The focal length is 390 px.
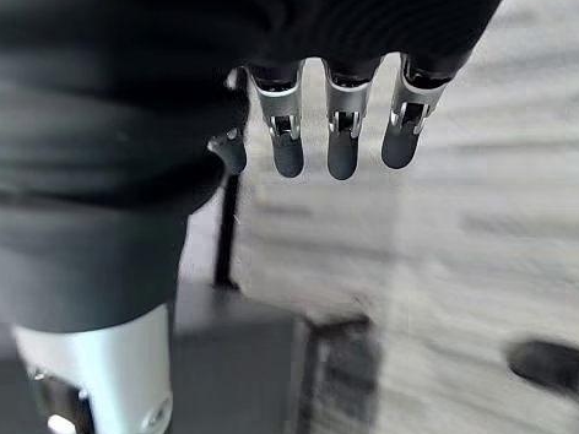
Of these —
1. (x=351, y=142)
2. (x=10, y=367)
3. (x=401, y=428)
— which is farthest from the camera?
(x=401, y=428)

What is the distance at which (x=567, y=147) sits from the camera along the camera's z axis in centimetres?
54.6

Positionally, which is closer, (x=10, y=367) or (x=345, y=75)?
(x=345, y=75)

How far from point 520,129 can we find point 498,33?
0.164 metres

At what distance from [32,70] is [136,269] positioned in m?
0.031

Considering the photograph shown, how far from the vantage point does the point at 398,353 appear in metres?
0.670

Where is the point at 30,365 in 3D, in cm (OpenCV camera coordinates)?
(-4.7, 2.7, 7.0)

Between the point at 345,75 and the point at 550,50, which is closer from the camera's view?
the point at 345,75

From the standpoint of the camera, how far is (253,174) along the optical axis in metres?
1.041

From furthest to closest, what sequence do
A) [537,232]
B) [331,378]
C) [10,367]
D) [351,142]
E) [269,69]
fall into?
[331,378] → [537,232] → [10,367] → [351,142] → [269,69]

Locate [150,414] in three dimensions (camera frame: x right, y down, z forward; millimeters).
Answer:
(-27, 39, 74)

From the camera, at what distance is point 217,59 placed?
6.6 centimetres

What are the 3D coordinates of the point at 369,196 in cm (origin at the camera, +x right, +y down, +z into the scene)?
(15.7, -3.9, 76.4)

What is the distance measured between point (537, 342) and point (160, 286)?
614mm

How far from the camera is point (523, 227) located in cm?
56.7

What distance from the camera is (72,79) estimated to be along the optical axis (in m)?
0.054

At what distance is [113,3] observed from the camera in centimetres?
5.2

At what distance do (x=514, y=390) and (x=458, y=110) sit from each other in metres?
0.457

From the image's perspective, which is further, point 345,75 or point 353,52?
point 345,75

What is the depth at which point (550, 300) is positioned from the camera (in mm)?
526

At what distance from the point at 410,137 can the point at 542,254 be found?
0.505 metres

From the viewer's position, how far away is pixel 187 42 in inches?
2.37

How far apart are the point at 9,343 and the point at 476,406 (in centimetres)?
60.6
